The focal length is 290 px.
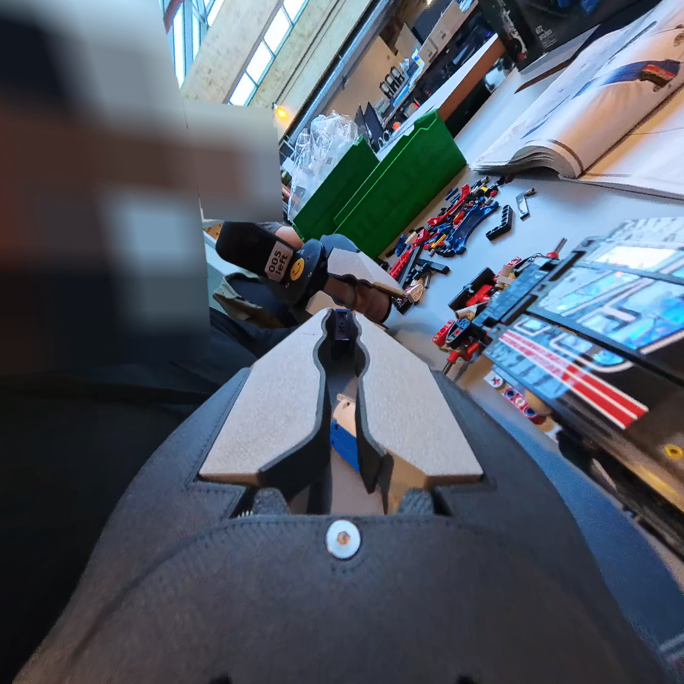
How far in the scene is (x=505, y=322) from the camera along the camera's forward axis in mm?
131

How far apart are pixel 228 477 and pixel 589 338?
0.115m

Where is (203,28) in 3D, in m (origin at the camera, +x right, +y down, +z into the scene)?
(-1.993, -4.529, 4.143)

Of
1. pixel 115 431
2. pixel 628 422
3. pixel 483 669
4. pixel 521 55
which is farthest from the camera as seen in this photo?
pixel 521 55

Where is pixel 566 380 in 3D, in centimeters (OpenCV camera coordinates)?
(7.2, 1.2, 9.2)

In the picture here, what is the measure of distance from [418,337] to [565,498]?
7.53 inches

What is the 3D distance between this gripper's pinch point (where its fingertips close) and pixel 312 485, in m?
0.217

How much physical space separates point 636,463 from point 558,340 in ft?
0.142

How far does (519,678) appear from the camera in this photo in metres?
0.037

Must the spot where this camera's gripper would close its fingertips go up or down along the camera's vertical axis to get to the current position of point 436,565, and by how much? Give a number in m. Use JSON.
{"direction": "down", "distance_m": 0.050}

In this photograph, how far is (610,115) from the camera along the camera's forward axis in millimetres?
221

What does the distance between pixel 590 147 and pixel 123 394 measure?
0.449 m

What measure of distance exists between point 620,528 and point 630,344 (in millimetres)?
82

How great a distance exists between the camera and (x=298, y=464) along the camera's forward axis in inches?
2.68

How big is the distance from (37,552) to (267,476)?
0.240 meters

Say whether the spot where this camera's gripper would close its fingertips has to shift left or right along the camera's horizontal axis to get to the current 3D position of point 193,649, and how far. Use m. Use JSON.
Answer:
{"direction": "left", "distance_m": 0.019}

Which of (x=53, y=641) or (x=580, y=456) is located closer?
(x=53, y=641)

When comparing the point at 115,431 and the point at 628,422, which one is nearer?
the point at 628,422

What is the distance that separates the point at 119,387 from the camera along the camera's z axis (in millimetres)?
258

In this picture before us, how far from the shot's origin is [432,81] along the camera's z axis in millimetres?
3248

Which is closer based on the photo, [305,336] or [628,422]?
[628,422]

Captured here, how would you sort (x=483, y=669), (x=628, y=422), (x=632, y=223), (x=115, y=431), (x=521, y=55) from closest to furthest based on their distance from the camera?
(x=483, y=669) → (x=628, y=422) → (x=632, y=223) → (x=115, y=431) → (x=521, y=55)

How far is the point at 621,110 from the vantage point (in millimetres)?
219

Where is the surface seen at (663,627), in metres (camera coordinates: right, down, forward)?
(0.104, 0.092, 0.092)

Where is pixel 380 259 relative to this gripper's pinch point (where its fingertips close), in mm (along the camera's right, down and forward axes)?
(76, -150, 415)

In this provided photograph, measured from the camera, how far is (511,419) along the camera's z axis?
173 millimetres

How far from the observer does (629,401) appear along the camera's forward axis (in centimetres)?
7.8
